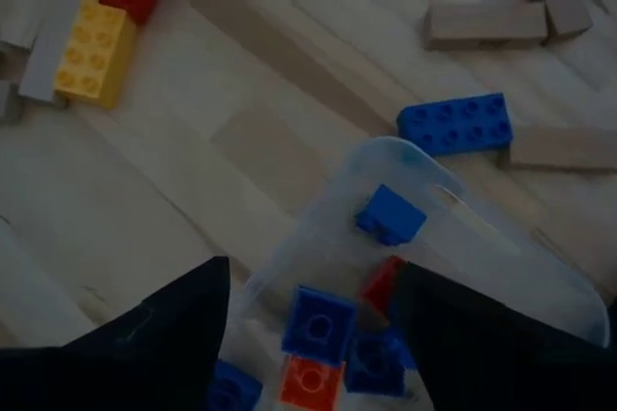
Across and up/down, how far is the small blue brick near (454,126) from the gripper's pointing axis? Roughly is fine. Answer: right by 10 cm, up by 2 cm
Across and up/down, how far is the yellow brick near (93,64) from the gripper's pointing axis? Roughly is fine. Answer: left by 13 cm, up by 6 cm
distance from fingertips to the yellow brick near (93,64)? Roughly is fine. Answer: approximately 21 cm
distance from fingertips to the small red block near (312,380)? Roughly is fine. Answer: approximately 13 cm
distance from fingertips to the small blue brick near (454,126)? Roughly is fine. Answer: approximately 17 cm
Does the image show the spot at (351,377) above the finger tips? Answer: no
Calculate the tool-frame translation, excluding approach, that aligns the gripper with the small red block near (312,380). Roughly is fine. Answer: right by 1 cm, down by 11 cm
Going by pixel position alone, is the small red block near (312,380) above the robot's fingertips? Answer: no
